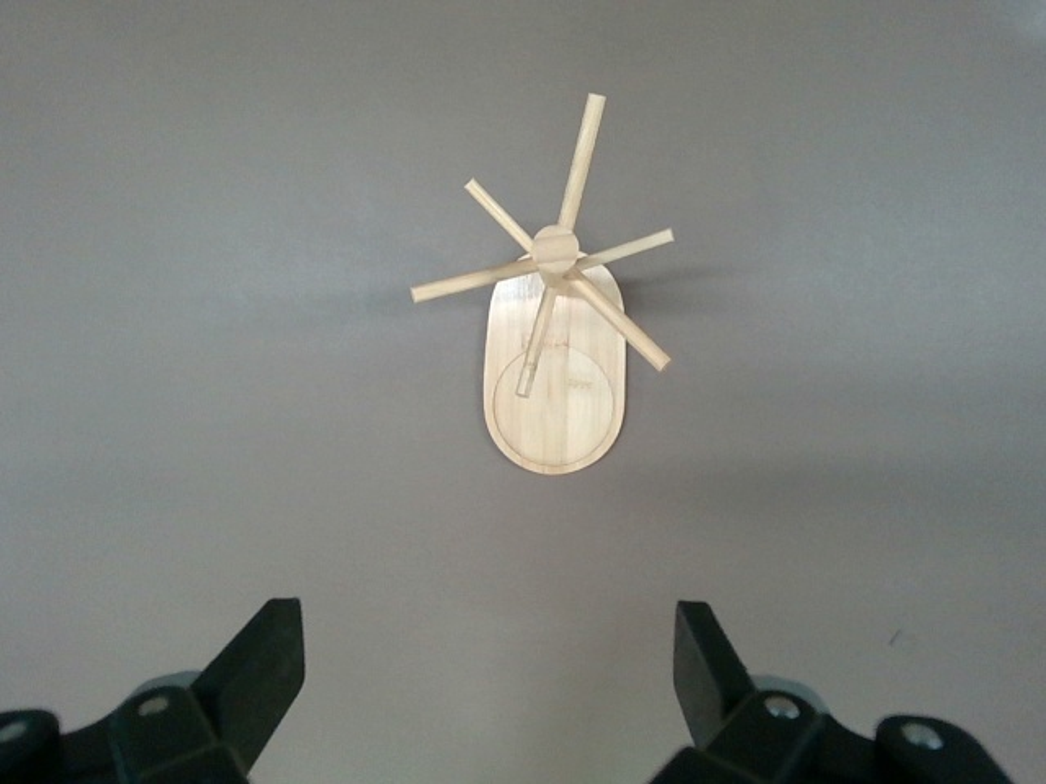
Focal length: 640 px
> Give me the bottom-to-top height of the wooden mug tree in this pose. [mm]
288mm
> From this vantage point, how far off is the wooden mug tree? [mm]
608mm
